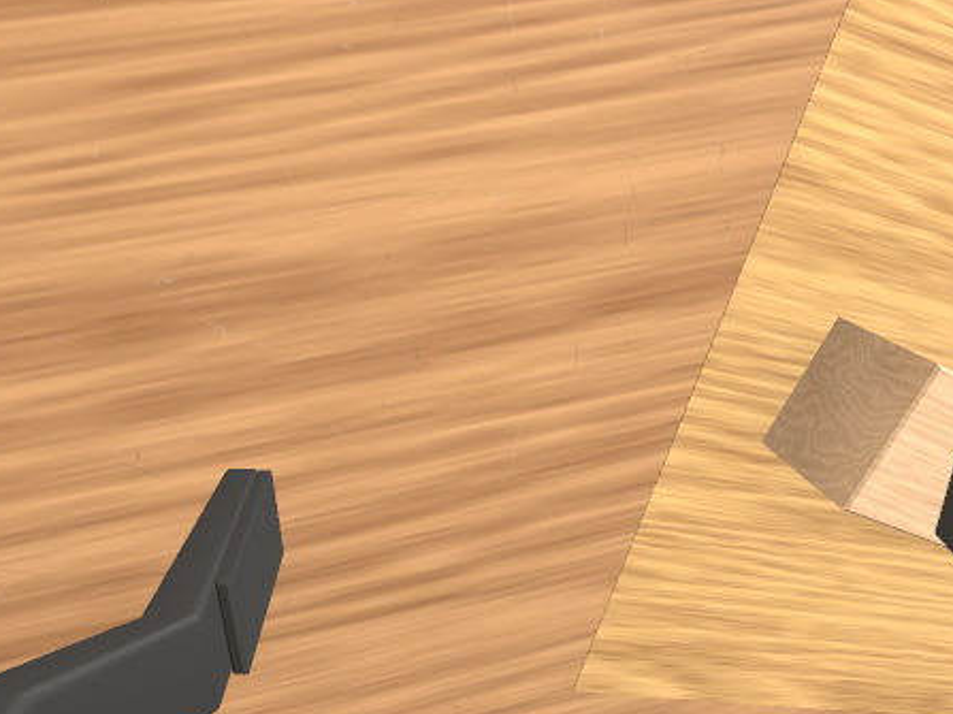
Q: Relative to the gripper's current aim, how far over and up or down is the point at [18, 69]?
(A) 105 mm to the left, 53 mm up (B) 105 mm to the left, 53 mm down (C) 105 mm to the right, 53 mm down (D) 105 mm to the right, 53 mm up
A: (A)
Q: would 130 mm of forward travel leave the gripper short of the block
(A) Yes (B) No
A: (B)
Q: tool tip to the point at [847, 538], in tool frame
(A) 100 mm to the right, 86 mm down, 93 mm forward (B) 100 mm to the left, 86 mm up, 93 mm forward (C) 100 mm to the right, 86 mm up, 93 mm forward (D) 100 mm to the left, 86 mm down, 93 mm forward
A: (A)
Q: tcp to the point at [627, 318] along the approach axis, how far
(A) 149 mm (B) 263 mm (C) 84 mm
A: (C)
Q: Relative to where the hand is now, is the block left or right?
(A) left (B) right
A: (B)
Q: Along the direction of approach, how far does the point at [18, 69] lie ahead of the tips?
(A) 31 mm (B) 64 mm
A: (B)
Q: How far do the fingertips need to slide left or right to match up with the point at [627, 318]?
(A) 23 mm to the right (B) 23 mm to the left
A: (A)
